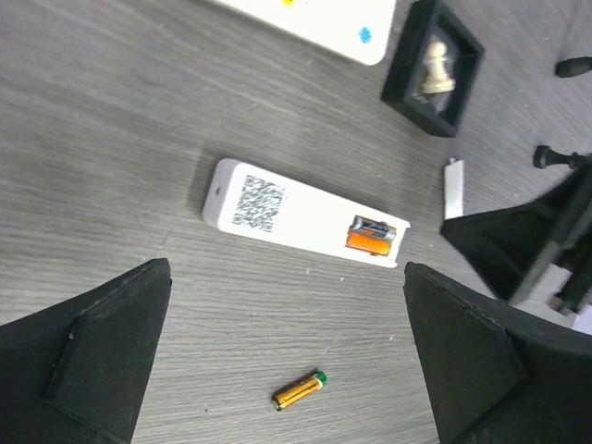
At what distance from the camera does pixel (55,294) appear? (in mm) About 174 mm.
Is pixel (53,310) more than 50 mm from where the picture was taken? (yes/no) yes
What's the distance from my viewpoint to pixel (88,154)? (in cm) Maybe 16.9 cm.
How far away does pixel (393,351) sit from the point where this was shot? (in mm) About 350 mm.
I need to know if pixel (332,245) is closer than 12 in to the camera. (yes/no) yes
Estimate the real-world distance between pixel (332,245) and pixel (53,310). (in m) Straight line: 0.167 m.
